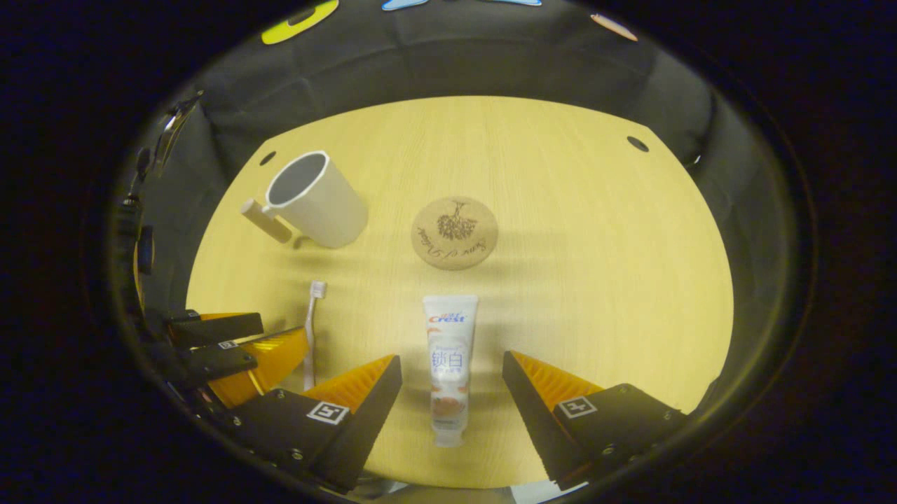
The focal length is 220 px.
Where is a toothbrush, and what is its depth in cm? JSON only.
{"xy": [319, 285], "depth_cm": 21.5}
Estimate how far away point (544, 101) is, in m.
0.356
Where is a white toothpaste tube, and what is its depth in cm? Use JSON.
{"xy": [450, 411], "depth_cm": 14.1}
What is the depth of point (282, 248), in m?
0.248
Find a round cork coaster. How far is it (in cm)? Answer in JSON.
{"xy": [456, 226], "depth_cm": 23.4}
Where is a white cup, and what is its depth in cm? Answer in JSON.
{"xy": [312, 198], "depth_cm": 15.8}
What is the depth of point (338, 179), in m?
0.179
